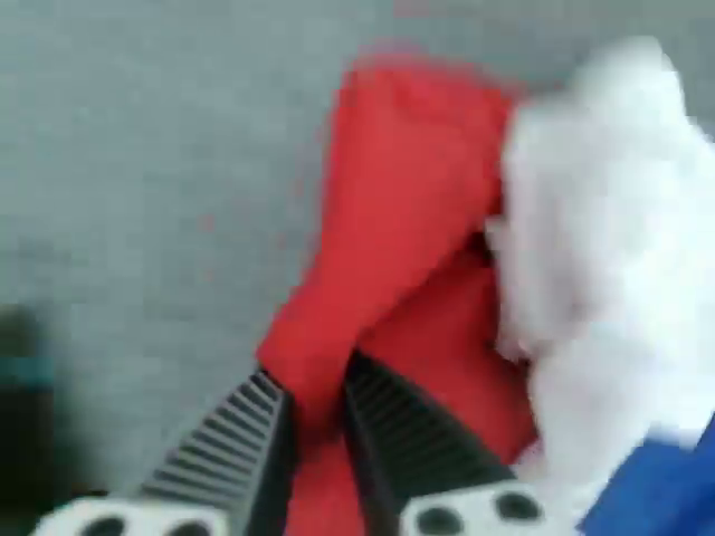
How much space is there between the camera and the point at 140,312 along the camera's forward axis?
0.253 metres

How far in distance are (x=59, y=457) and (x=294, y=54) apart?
23.6 cm

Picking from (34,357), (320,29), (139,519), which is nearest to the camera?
(139,519)

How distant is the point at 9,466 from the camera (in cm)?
24.0

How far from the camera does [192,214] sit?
262 mm

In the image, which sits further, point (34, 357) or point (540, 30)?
point (540, 30)

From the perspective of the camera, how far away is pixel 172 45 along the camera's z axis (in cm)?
27.0

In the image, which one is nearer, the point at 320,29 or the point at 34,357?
the point at 34,357

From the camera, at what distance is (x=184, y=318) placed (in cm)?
25.5

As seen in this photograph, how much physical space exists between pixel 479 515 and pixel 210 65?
263 mm

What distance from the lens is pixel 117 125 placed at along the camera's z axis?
26.3 centimetres

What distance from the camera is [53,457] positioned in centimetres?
24.2

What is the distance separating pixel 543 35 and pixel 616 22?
0.151ft

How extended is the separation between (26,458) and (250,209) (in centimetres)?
16.1

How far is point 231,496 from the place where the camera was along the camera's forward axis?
0.080 m

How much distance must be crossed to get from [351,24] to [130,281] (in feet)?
0.597

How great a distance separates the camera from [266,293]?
10.24 inches

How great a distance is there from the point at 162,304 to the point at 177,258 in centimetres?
2.4

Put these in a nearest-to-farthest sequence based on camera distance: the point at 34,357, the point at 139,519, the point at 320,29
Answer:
the point at 139,519 → the point at 34,357 → the point at 320,29

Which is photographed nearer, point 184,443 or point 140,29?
point 184,443

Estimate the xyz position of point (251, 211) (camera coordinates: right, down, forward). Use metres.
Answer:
(-0.055, -0.030, 0.265)

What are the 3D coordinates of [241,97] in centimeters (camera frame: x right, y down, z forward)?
(-6.1, -9.2, 27.0)

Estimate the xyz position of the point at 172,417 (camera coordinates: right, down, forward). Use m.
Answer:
(-0.090, 0.073, 0.249)
